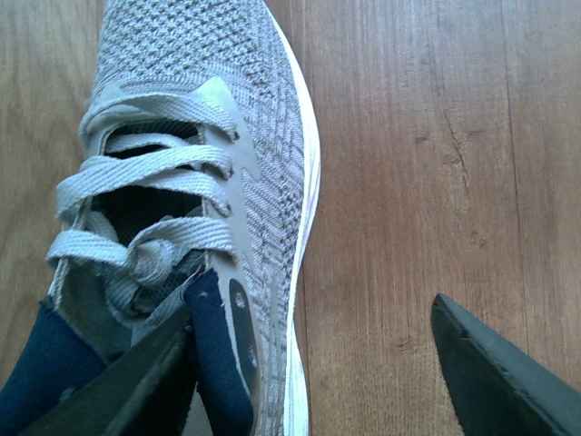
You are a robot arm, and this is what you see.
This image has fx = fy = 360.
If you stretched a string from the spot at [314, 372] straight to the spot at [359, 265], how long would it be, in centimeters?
5.9 cm
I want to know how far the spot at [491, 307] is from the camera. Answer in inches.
7.1 in
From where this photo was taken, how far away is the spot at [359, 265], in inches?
7.2 in
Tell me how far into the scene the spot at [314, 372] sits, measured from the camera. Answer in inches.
7.2 in
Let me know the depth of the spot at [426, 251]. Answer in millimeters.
182 mm
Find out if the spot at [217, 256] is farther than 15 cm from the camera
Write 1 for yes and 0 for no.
0
